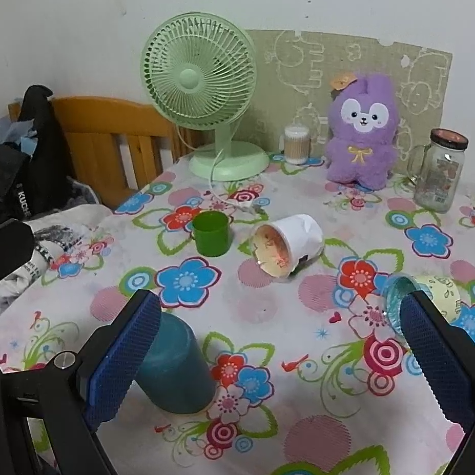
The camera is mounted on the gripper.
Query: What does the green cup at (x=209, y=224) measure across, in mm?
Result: Probably around 48 mm.
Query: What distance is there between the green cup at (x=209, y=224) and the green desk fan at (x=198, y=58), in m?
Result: Around 0.270 m.
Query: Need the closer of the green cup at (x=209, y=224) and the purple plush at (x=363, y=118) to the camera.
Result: The green cup is nearer the lens.
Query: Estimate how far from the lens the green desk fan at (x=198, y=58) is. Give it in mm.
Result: I'd estimate 461 mm.
